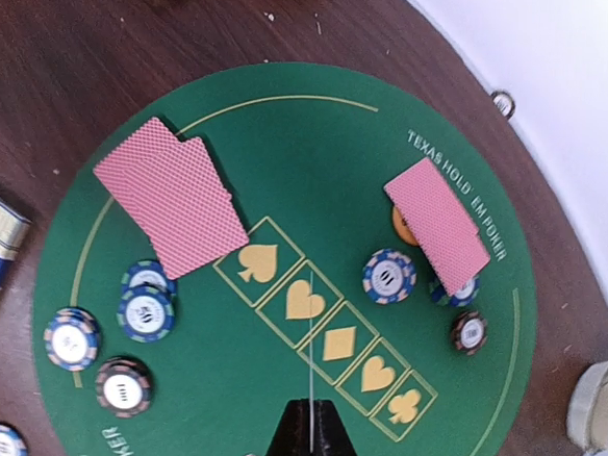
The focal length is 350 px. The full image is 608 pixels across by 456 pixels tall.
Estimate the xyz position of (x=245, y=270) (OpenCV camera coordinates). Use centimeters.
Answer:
(-4.3, 3.1, 25.7)

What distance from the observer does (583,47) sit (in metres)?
0.261

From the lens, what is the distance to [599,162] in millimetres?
331

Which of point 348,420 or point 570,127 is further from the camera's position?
point 570,127

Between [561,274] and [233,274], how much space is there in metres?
0.395

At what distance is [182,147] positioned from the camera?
0.805 ft

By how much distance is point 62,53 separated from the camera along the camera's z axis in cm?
23.7

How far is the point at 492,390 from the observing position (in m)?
0.306

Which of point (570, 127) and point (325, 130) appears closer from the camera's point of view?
point (325, 130)

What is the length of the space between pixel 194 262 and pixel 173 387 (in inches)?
3.73

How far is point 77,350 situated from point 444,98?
0.407 metres

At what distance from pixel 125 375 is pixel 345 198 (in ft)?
0.712

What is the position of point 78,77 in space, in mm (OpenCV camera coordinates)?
(-192, -128, 240)

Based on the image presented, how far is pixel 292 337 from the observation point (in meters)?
0.259

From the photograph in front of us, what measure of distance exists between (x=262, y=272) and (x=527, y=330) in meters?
0.300

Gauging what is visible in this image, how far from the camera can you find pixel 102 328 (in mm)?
220

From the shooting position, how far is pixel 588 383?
1.100ft

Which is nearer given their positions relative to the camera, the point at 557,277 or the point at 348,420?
the point at 348,420

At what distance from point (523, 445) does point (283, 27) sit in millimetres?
535

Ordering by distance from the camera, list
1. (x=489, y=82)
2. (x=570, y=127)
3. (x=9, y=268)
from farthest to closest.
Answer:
1. (x=489, y=82)
2. (x=570, y=127)
3. (x=9, y=268)

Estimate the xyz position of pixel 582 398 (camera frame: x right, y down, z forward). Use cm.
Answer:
(36.8, 22.5, 32.8)

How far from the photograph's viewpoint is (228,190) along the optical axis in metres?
0.261

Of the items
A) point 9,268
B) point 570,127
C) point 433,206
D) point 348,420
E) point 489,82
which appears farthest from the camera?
point 489,82
